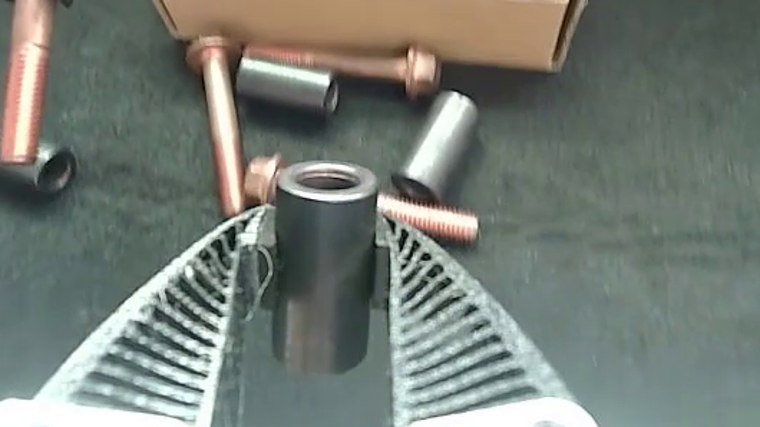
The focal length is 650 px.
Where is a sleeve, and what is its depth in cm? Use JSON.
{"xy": [324, 268], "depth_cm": 11.7}
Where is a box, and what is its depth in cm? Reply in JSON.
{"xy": [352, 9], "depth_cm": 22.3}
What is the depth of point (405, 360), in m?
0.090
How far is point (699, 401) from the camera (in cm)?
17.5
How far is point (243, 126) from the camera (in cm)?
24.0
